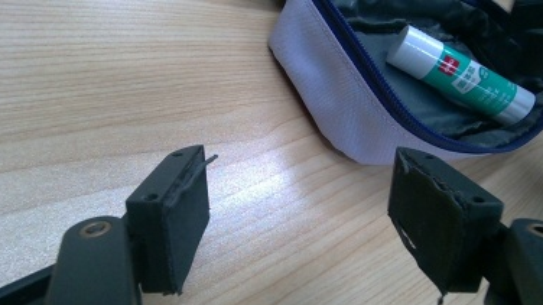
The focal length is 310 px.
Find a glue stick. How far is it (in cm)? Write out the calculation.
Location: (420, 55)
Edges: (395, 41), (526, 115)
Size in pixels = sqrt((526 - 395)^2 + (115 - 41)^2) = 150 px
Real size ≈ 9.9 cm
Distance = focal length * real size / size in pixels = 310 * 9.9 / 150 = 20.5 cm
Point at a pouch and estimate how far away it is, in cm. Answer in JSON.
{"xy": [379, 112], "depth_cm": 13.3}
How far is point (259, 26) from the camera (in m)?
0.183
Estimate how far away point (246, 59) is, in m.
0.166
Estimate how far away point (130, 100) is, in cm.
12.8
